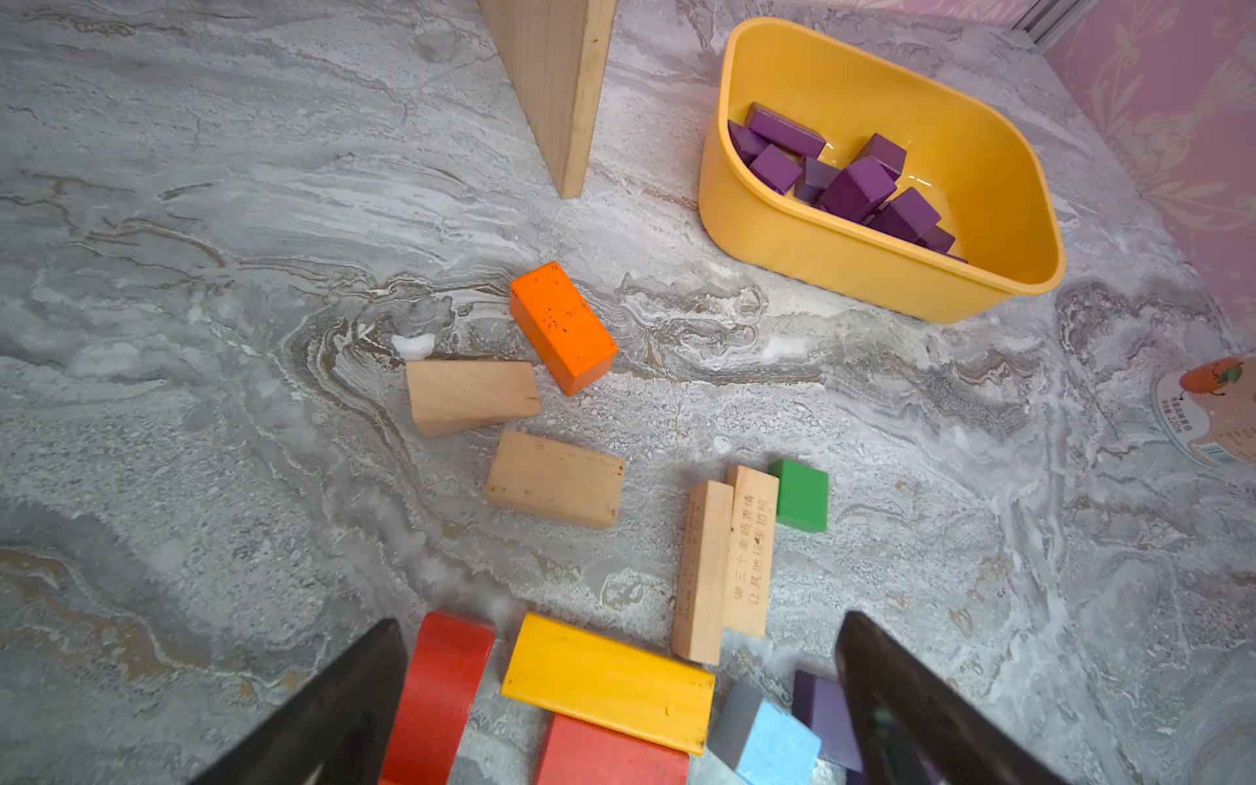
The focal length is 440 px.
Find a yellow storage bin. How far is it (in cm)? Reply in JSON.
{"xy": [975, 167], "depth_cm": 35.1}
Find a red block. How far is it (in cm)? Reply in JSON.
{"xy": [591, 753], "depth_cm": 17.8}
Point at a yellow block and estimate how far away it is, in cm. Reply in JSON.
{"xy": [577, 674], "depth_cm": 18.7}
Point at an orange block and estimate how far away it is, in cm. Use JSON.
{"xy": [569, 336], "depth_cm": 22.6}
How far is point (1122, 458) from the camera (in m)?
0.33
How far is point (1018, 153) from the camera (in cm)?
32.6
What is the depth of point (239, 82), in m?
0.27
